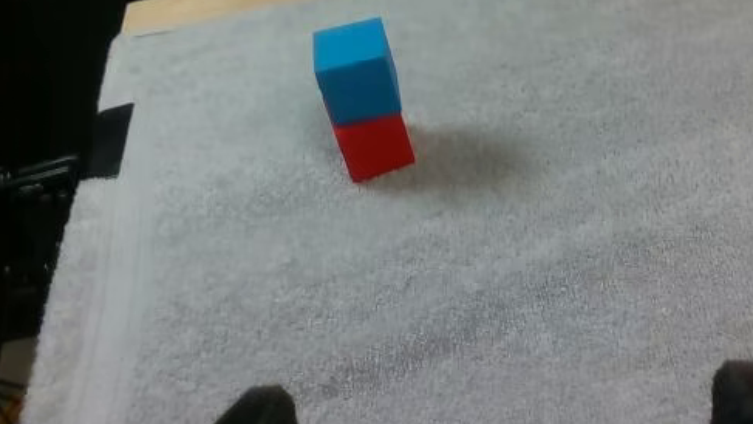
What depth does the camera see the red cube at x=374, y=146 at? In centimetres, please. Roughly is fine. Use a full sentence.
Seen from the camera, the red cube at x=374, y=146 lies at a depth of 53 centimetres.
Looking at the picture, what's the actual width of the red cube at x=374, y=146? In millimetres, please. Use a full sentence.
The real width of the red cube at x=374, y=146 is roughly 37 millimetres.
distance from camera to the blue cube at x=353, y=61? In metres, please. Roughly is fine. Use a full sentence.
Measured from the camera, the blue cube at x=353, y=61 is 0.50 metres away.
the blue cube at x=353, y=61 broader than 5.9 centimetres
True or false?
False.
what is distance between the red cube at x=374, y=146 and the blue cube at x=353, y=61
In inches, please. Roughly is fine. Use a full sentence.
As the crow flies, the red cube at x=374, y=146 to the blue cube at x=353, y=61 is 2 inches.
